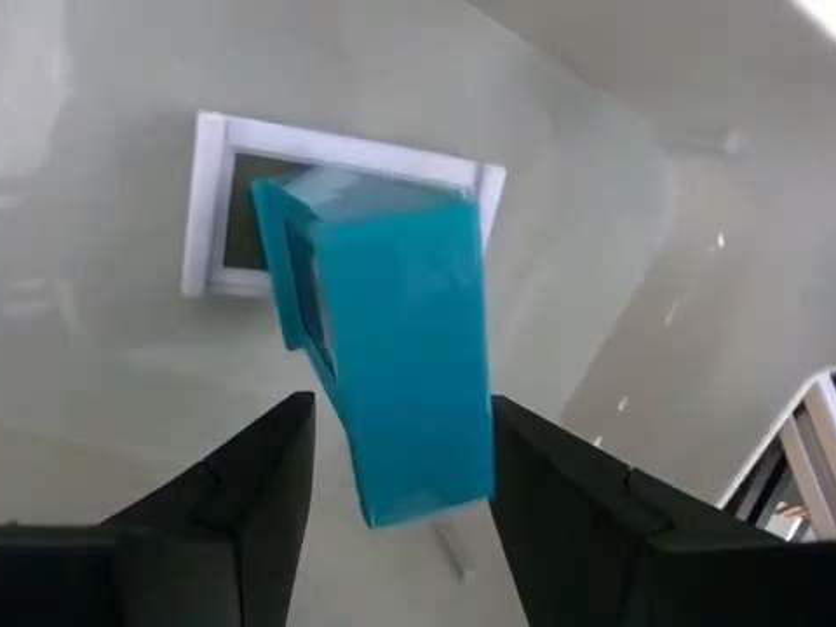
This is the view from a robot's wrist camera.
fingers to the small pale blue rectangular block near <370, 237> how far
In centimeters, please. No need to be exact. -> ~5 cm
